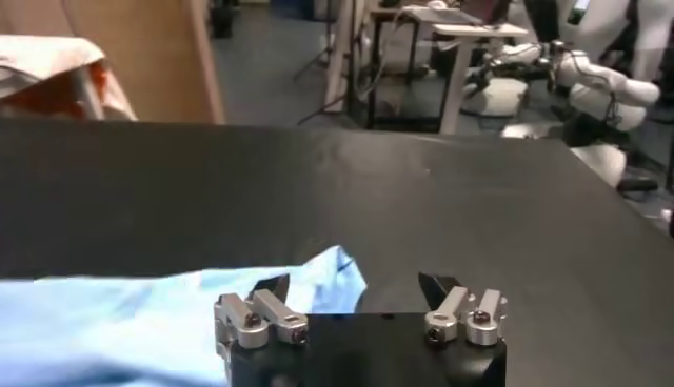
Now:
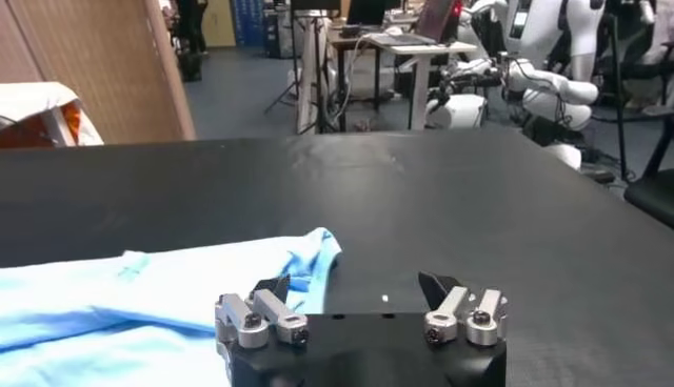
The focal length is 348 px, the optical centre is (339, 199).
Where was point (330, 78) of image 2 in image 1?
[363, 49]
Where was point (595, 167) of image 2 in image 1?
[638, 172]
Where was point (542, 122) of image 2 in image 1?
[588, 120]
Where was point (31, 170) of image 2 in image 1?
[48, 145]
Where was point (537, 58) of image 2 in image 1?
[595, 48]
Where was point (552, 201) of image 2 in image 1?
[603, 244]
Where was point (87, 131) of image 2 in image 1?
[114, 93]
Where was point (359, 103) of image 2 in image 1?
[391, 77]
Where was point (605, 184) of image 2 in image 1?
[645, 193]
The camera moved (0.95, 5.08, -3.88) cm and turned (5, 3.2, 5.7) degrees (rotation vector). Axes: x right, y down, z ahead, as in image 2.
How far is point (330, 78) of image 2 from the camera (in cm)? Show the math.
Same point in image 1: (363, 49)
Lens distortion: small
With the camera's turn undone = (363, 49) rotated by (-5, -3.2, -5.7) degrees = (330, 83)
Parallax in y = 83 − 78 = 5 px, too small to triangulate
Depth ≈ 235.5 cm
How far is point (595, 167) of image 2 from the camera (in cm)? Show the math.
Same point in image 1: (638, 172)
Lens distortion: small
With the camera's turn undone = (638, 172) rotated by (-5, -3.2, -5.7) degrees = (602, 176)
Parallax in y = 176 − 167 = 9 px, too small to triangulate
Depth ≈ 211.6 cm
